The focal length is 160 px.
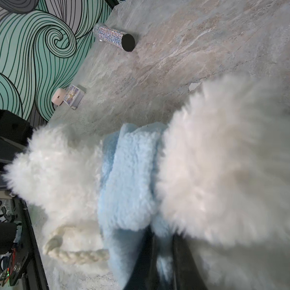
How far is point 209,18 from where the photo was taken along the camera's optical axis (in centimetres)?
28.1

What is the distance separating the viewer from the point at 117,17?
59.7cm

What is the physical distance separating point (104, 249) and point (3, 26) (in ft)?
2.390

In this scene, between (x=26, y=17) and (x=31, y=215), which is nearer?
(x=31, y=215)

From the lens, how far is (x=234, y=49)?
0.222 m

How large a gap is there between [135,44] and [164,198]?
1.463ft

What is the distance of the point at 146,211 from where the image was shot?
69 millimetres

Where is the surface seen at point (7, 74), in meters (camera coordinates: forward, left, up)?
(0.589, 0.445, 0.217)

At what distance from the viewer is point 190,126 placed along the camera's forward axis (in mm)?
59

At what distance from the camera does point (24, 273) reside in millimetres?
368

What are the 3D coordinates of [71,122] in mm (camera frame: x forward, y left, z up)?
(511, 214, 63)

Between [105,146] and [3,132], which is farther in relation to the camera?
[3,132]

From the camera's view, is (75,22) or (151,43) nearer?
(151,43)

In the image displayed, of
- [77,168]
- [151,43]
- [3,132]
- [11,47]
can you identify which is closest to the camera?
[77,168]

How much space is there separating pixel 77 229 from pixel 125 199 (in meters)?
0.048

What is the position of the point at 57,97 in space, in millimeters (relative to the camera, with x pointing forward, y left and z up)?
(614, 304, 157)

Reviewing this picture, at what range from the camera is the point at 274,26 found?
195 mm

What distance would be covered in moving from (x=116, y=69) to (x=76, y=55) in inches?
13.27

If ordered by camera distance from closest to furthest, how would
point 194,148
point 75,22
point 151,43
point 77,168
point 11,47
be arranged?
point 194,148 → point 77,168 → point 151,43 → point 11,47 → point 75,22

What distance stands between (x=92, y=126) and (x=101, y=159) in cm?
32.9

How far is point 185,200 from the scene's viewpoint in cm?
6.4

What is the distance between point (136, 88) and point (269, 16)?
246 millimetres

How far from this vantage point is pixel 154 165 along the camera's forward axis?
69 mm
